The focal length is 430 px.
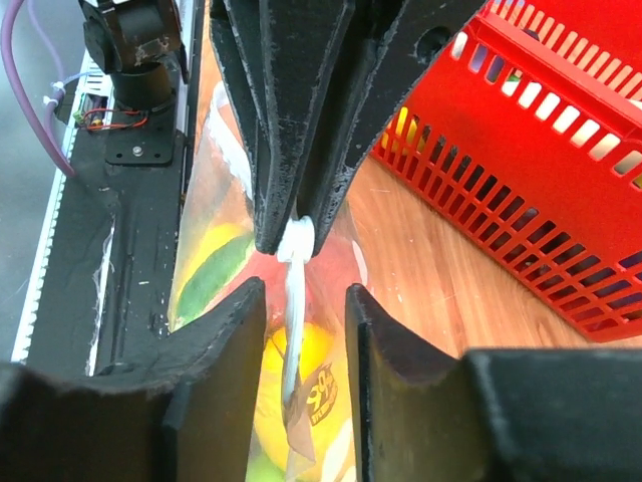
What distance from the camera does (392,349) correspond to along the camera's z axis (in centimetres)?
8.6

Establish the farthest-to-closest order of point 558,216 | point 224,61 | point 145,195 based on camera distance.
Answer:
1. point 145,195
2. point 558,216
3. point 224,61

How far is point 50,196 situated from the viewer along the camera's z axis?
1.444 ft

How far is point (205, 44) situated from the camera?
1.928 ft

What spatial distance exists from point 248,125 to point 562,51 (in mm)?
552

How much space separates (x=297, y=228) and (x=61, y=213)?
39.2 centimetres

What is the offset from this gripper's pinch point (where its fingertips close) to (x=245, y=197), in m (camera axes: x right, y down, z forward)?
(-0.025, -0.035, 0.025)

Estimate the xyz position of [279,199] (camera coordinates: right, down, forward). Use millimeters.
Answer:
(-12, -12, 124)

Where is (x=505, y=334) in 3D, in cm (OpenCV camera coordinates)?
(18.6, 9.4, 43.2)

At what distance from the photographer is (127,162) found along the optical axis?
46.6 cm

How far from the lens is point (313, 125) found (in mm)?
109

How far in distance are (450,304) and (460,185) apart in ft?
0.40

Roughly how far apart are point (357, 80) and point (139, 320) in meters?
0.36

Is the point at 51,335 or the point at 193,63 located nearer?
the point at 51,335

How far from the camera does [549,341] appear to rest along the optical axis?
43.5 cm

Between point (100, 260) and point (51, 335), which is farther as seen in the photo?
point (100, 260)

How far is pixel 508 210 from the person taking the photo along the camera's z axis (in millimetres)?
404

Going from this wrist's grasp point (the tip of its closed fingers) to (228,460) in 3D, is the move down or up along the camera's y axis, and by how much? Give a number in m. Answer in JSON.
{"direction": "down", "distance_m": 0.033}

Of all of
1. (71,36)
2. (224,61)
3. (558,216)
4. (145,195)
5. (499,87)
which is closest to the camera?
(224,61)

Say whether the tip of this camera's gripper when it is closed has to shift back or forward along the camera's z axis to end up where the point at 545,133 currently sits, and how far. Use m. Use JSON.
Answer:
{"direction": "forward", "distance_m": 0.169}

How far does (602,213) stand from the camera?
0.32 metres

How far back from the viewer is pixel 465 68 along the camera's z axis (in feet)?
1.10

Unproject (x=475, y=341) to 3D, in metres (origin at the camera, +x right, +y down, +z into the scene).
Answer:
(0.153, 0.100, 0.425)

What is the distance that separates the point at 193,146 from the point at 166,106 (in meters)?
0.06

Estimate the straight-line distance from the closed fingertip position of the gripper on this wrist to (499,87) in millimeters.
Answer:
260

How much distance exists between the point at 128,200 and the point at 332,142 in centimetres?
39.1

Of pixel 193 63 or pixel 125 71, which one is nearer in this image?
pixel 125 71
